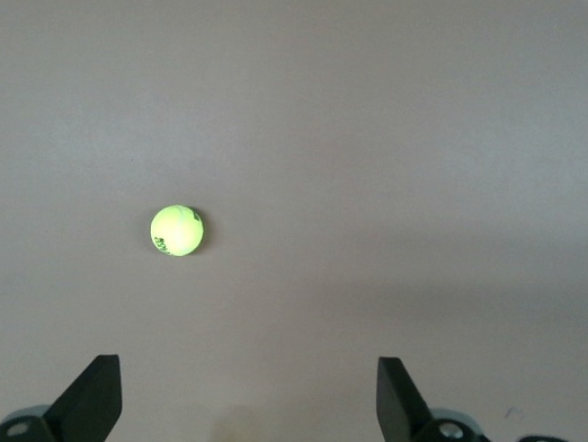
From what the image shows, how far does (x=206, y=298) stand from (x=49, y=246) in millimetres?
238

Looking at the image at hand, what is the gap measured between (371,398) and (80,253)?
0.471 meters

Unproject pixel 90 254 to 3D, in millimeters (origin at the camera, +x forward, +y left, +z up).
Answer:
(613, 292, -48)

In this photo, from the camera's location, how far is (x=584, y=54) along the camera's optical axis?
23.82 inches

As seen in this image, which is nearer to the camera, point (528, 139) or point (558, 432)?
point (528, 139)

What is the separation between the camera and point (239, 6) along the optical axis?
586 mm

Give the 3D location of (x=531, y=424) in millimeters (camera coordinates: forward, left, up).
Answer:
(653, -347, -298)

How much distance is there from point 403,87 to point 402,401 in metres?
0.547

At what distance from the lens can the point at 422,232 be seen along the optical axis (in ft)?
2.041

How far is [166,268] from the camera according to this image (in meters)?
0.618

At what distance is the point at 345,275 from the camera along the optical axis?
24.61 inches

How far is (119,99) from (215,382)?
1.400 ft

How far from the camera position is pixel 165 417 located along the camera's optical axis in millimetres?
640

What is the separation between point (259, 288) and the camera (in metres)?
0.624

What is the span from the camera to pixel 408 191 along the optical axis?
0.616m

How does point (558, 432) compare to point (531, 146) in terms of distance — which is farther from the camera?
point (558, 432)

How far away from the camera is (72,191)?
604 millimetres

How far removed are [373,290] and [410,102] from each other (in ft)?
0.877

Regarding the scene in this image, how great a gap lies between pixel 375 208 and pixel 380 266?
3.29 inches

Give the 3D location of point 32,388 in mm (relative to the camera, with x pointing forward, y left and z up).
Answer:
(629, 389, -248)
